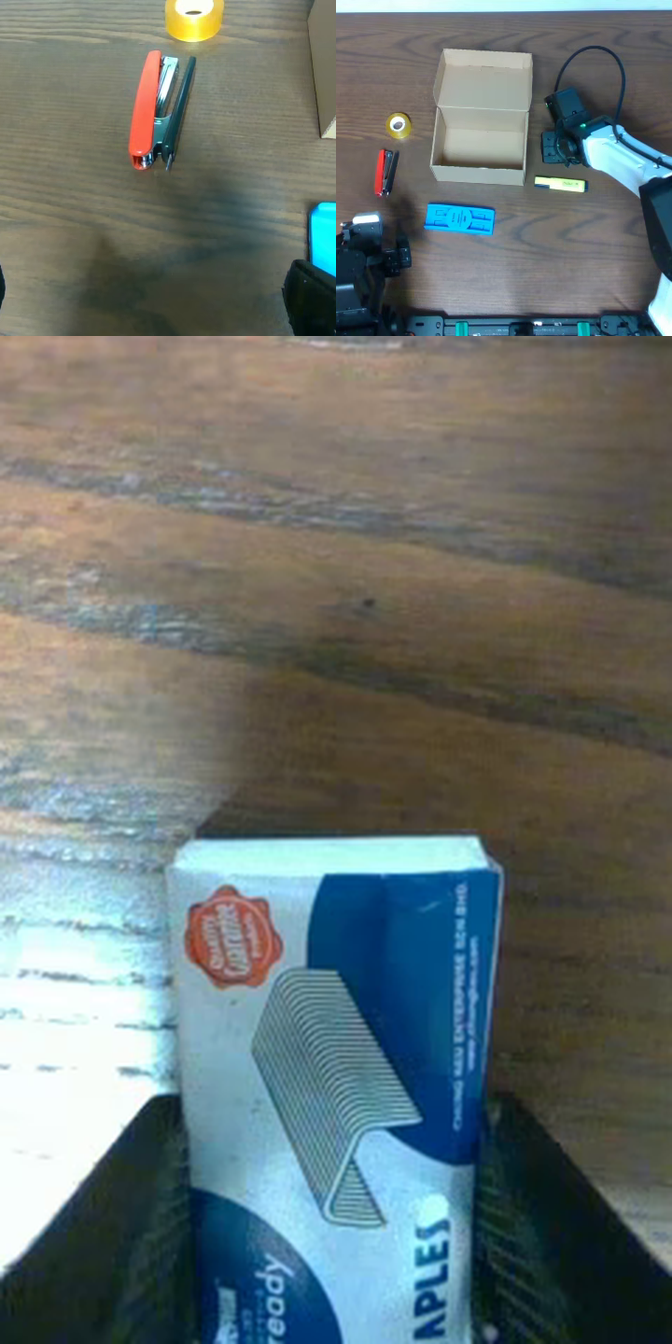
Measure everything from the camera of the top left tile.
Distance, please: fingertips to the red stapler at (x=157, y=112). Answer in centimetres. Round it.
14
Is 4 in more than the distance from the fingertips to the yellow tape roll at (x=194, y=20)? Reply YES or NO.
NO
